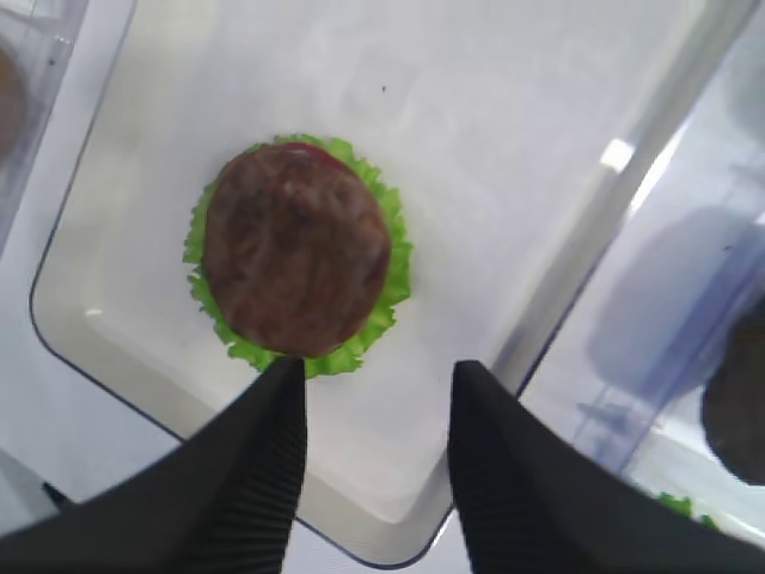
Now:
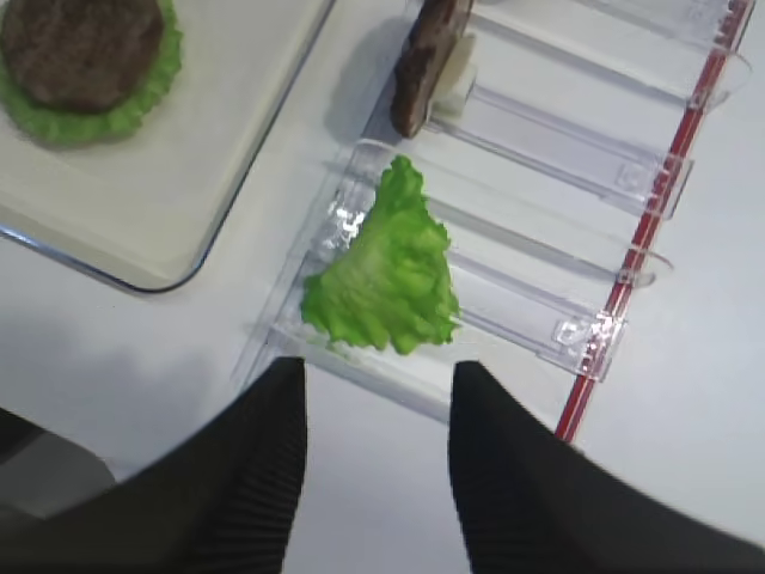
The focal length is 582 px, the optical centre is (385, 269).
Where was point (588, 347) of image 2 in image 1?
out of view
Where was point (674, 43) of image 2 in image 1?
out of view
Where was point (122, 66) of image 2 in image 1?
[344, 313]
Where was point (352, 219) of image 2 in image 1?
hidden
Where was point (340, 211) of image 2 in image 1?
hidden
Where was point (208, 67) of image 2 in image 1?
[436, 274]
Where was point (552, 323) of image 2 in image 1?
out of view
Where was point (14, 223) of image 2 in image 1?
hidden
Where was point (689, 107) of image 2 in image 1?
out of view
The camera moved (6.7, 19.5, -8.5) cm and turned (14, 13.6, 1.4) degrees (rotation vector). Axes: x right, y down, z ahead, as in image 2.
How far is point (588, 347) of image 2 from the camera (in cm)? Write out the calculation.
Same point in image 1: out of view, so can't triangulate
Depth ~ 33.4 cm
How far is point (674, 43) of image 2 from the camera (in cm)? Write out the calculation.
Same point in image 1: out of view, so can't triangulate
Depth ~ 35.8 cm
